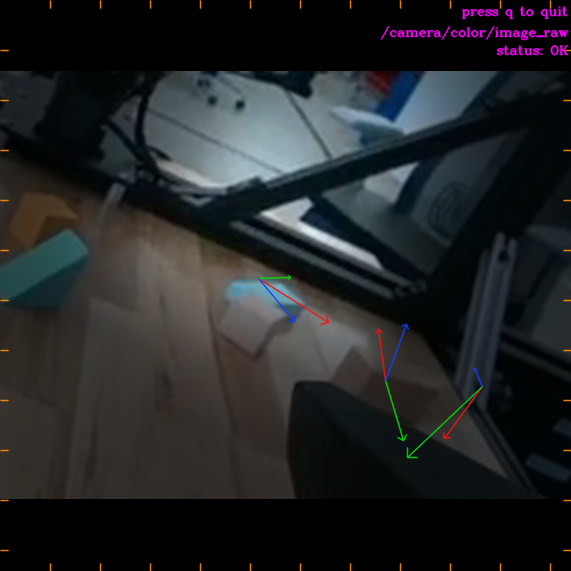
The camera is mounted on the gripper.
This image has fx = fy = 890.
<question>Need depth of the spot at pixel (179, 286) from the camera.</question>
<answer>About 64.7 cm.</answer>
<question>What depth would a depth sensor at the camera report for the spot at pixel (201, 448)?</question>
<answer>About 47.1 cm.</answer>
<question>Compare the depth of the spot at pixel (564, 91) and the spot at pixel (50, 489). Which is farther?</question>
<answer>The spot at pixel (564, 91).</answer>
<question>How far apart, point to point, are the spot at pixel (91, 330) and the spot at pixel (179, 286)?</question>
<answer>About 13.6 cm.</answer>
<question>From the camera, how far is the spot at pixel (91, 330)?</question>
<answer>About 51.8 cm.</answer>
